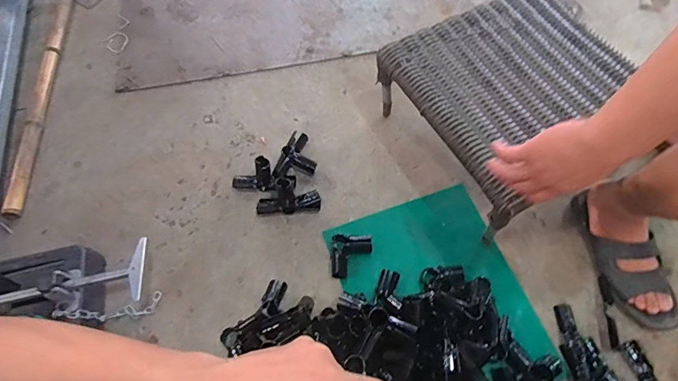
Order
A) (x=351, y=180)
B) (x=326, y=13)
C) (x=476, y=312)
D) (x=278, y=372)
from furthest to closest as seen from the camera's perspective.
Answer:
(x=326, y=13)
(x=351, y=180)
(x=476, y=312)
(x=278, y=372)

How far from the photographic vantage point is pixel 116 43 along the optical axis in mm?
1135

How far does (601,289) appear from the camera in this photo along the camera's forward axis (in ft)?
2.65

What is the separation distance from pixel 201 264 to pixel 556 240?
2.322ft

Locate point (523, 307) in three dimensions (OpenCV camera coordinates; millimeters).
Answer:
(333, 212, 784)

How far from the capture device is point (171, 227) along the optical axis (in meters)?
0.91

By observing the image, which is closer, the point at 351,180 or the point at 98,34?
the point at 351,180

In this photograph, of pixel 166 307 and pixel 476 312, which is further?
pixel 166 307

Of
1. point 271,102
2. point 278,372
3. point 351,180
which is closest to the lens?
point 278,372

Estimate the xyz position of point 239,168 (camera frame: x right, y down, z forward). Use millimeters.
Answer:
(-217, -49, 965)

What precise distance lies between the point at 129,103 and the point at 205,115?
0.19 meters

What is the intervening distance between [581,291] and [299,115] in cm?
69.6

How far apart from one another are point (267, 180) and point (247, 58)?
0.36m

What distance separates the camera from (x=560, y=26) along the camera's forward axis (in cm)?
85.9

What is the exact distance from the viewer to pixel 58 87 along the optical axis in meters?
1.06

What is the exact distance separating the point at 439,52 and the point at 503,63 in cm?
12.4

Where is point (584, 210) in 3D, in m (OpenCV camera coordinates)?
(0.500, 0.040, 0.875)

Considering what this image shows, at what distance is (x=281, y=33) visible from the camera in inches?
44.76

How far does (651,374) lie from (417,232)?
0.47 metres

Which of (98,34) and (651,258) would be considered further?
(98,34)

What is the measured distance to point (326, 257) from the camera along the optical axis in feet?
2.84

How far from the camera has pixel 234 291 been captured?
33.19 inches

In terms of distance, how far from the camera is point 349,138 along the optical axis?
1.00 m
